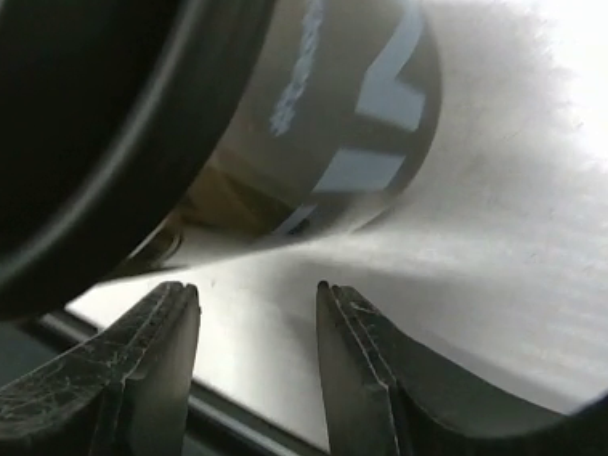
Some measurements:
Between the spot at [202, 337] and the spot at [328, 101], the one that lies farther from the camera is the spot at [202, 337].
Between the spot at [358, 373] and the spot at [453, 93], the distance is 0.08 meters.
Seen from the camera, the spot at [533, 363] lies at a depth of 0.14 meters.
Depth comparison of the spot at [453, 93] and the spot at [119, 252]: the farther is the spot at [453, 93].
